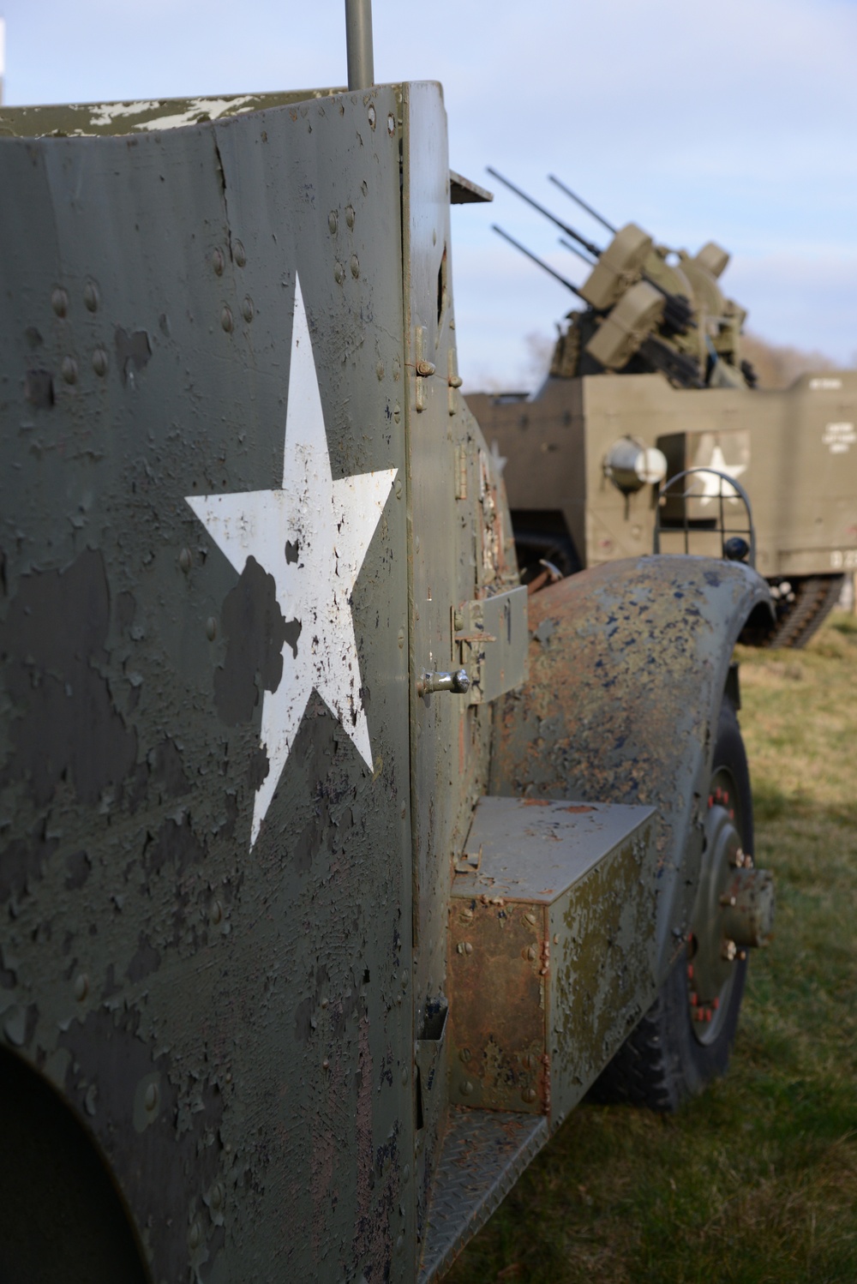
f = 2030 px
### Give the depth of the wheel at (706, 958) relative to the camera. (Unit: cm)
~397cm

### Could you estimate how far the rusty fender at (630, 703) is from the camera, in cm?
~368cm

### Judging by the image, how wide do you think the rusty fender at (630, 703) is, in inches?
~15in

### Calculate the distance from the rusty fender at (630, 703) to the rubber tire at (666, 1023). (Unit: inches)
~25in

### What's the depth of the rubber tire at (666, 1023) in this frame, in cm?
~386cm

